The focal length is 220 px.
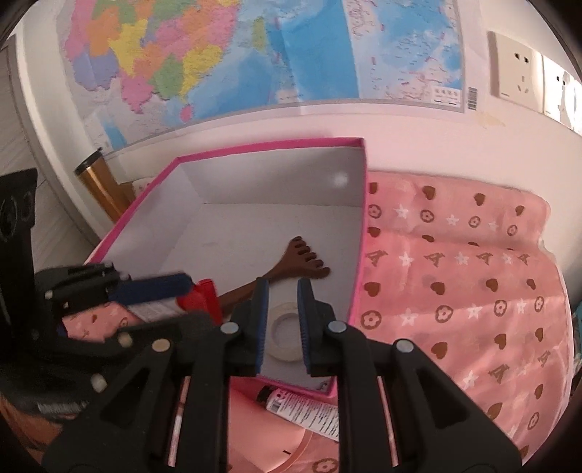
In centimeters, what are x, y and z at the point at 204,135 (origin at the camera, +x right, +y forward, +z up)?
(-13.1, 34.1, 15.8)

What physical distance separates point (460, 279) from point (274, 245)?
236 millimetres

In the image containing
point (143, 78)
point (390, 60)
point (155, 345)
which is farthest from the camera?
point (143, 78)

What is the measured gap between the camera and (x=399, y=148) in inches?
9.57

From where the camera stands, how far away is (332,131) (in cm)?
26.5

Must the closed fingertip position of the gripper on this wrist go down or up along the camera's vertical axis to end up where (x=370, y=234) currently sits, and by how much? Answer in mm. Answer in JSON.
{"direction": "up", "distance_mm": 30}

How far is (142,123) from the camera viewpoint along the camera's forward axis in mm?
366

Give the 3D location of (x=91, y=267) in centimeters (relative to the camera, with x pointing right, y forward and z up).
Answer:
(-14.1, 12.0, -2.9)

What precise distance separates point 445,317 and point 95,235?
166.1 cm

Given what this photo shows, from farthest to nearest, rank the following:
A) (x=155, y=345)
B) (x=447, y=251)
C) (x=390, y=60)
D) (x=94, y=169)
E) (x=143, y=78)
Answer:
(x=94, y=169) > (x=143, y=78) > (x=447, y=251) > (x=390, y=60) > (x=155, y=345)

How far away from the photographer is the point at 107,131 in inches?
16.85

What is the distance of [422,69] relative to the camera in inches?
6.30

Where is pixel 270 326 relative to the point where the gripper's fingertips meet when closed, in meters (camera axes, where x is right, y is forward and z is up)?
(-0.013, 0.081, -0.061)

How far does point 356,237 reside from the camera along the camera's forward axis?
0.261m

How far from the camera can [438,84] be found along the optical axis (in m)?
0.163

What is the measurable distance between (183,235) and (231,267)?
0.130 m

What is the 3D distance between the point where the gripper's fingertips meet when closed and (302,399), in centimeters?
10.7

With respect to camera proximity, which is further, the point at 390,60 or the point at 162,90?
the point at 162,90

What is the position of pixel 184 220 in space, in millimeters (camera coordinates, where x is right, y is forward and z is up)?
(-167, 360, 14)

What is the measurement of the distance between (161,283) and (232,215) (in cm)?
23.2

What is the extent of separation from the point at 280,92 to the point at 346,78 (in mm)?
86

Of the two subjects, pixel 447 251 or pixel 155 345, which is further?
pixel 447 251

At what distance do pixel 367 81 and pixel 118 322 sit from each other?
1.529 ft

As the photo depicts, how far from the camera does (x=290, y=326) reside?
8.23 inches

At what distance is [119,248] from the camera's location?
0.238 meters

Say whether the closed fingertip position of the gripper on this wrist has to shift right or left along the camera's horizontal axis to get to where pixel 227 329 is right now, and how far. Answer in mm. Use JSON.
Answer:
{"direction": "left", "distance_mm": 22}

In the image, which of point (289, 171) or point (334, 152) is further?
point (289, 171)
